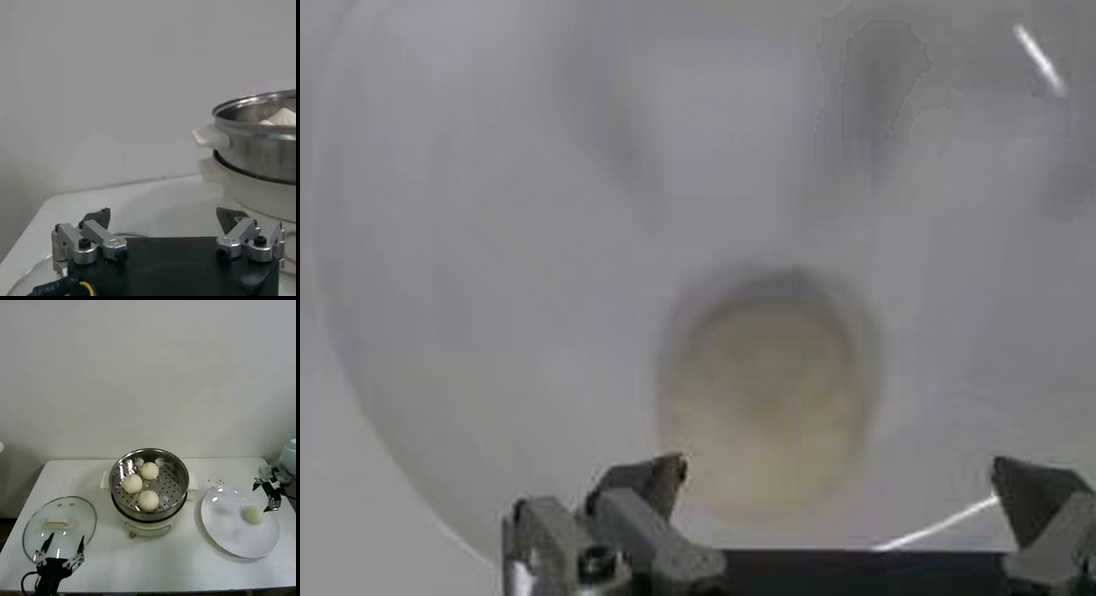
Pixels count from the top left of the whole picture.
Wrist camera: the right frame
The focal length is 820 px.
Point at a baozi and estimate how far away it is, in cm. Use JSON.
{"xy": [772, 379], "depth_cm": 32.8}
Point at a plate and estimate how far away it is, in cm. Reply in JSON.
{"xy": [495, 195], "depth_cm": 30.6}
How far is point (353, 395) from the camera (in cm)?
30.6
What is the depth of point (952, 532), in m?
0.341
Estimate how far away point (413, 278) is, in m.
0.301
